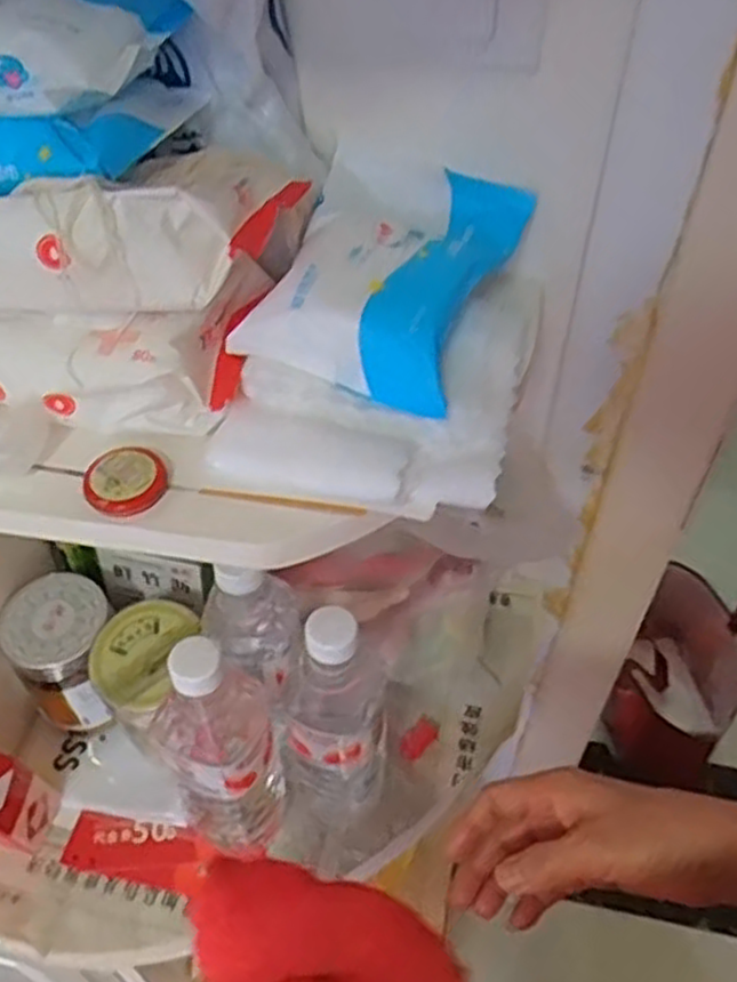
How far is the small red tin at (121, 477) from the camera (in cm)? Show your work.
Endpoints: (82, 482), (169, 482)
Real size ≈ 4.3 cm
Size in the image = 169 − 82 = 87 px
Focal length ≈ 840 px
Depth = focal length × real size ÷ size in the image = 840 × 4.3 ÷ 87 = 41.5 cm
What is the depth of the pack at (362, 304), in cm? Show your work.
Endpoints: (432, 167), (336, 387)
Real size ≈ 12.7 cm
Size in the image = √((432 − 336)² + (387 − 167)²) = 240 px
Depth = focal length × real size ÷ size in the image = 840 × 12.7 ÷ 240 = 44.5 cm
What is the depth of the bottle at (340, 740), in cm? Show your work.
Endpoints: (333, 605), (333, 876)
Real size ≈ 17.3 cm
Size in the image = 876 − 605 = 271 px
Depth = focal length × real size ÷ size in the image = 840 × 17.3 ÷ 271 = 53.6 cm
